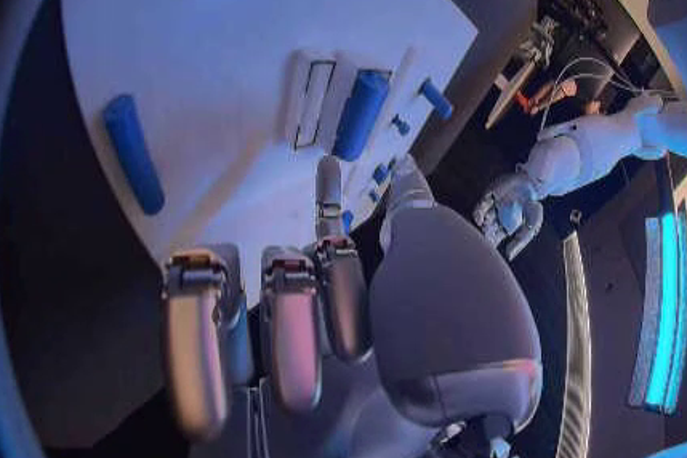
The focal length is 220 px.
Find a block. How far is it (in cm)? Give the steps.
Position in the image: (362, 111)
Opposite edges: (345, 108), (375, 120)
Span in the image = √((375 − 345)² + (120 − 108)²) = 32 px
Physical span ≈ 2.3 cm
Depth = focal length × physical span ÷ span in the image = 220 × 2.3 ÷ 32 = 15.8 cm
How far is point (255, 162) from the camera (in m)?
0.140
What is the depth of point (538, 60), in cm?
103.1
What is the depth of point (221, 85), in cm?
8.6
